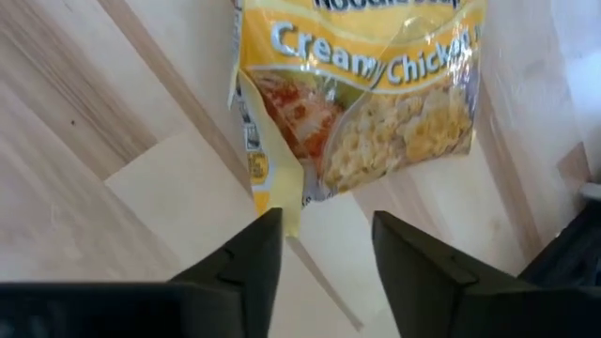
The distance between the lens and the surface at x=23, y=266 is 12.0 centimeters.
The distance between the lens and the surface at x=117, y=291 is 3.4 centimeters.
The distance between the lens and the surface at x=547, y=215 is 23.3 centimeters.
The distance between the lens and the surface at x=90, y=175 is 12.2 centimeters.
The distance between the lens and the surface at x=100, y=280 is 13.1 centimeters.
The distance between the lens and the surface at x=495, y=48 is 18.3 centimeters.
